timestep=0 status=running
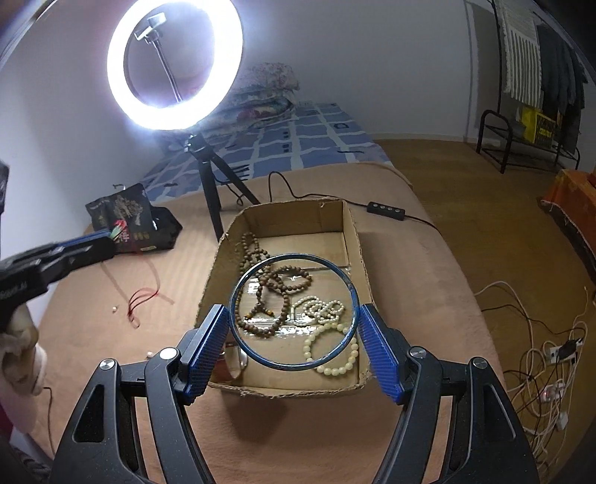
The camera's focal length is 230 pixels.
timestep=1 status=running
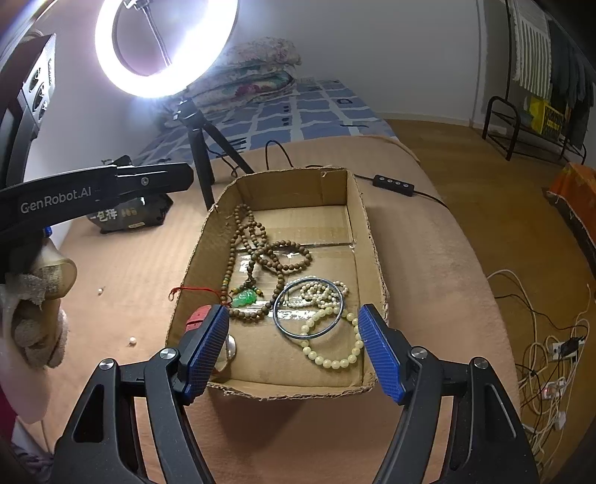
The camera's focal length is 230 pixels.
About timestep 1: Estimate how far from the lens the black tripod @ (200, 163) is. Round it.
32 cm
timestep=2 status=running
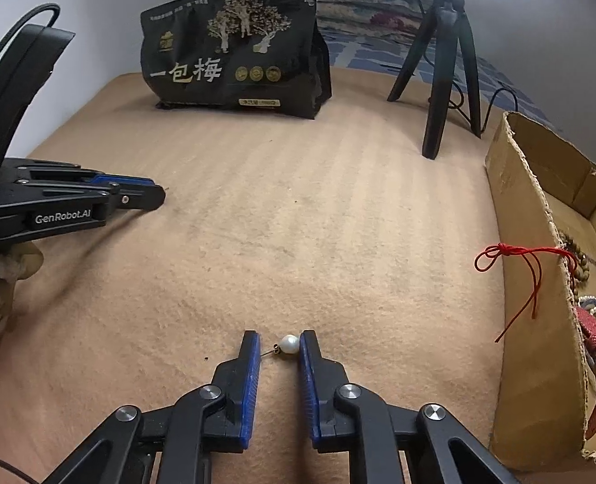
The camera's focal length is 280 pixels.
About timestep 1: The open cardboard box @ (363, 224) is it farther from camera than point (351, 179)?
no
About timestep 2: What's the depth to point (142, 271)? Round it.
15 cm
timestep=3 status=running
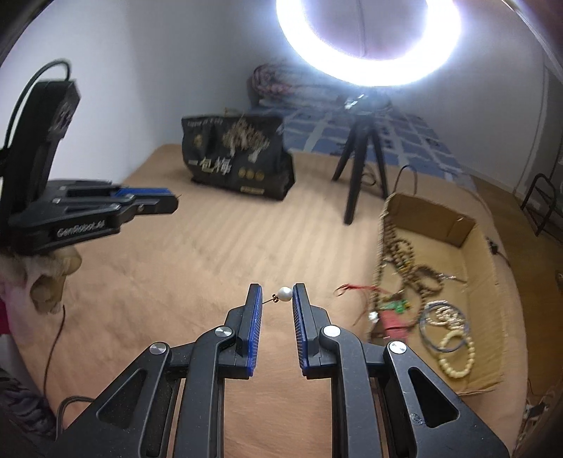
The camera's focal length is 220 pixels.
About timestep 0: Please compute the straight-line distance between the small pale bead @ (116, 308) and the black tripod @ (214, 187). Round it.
30 cm
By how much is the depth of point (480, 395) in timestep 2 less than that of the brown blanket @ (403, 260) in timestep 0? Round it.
21 cm
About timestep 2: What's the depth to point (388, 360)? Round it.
11 cm
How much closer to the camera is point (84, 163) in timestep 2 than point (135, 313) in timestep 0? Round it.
7 cm
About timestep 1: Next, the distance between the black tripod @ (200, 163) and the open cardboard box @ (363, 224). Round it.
25 cm
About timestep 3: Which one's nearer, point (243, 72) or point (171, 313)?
point (171, 313)
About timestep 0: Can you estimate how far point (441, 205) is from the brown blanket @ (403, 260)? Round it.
79 cm
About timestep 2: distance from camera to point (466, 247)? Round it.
16 cm
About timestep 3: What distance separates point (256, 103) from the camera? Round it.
104 cm
